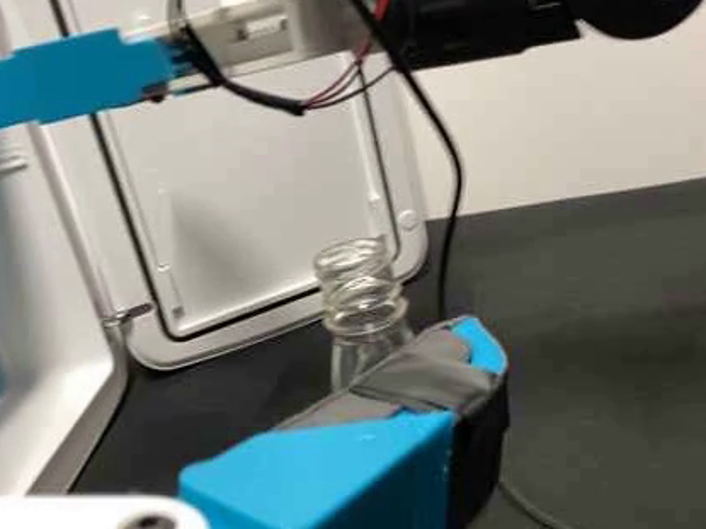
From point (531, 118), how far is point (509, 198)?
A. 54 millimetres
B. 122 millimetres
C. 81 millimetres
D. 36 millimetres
C
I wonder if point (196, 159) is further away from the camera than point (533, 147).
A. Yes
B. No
B
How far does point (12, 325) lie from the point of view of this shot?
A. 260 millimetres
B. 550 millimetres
B
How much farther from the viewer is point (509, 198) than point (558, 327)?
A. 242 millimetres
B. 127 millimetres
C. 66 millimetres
A
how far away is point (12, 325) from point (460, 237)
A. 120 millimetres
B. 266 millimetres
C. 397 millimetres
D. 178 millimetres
C
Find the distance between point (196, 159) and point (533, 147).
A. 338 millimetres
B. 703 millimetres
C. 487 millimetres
A
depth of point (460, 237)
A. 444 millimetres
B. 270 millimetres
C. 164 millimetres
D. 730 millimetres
D
